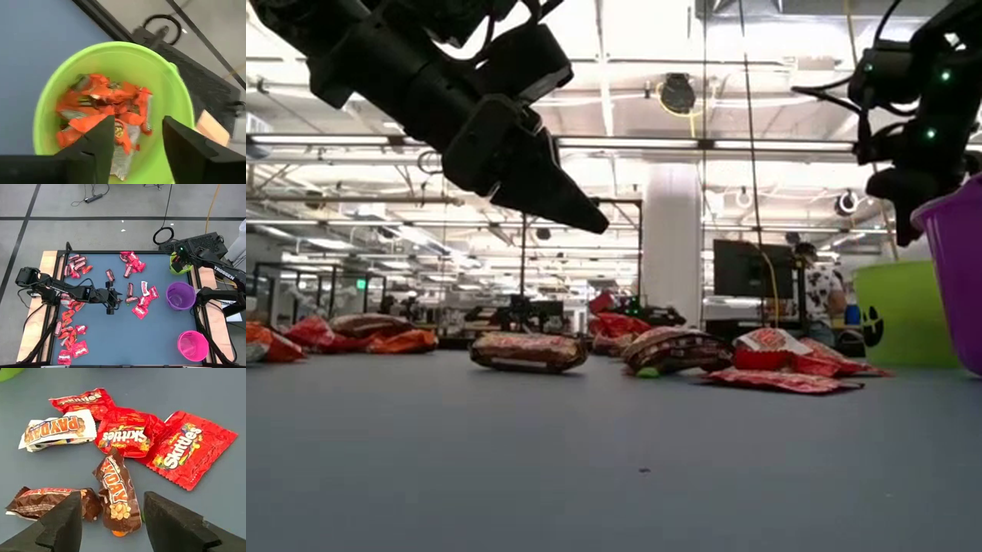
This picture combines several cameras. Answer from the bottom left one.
the brown candy seen at (116, 495) span - 8cm
the brown candy seen at (116, 495) aperture needed - 3cm
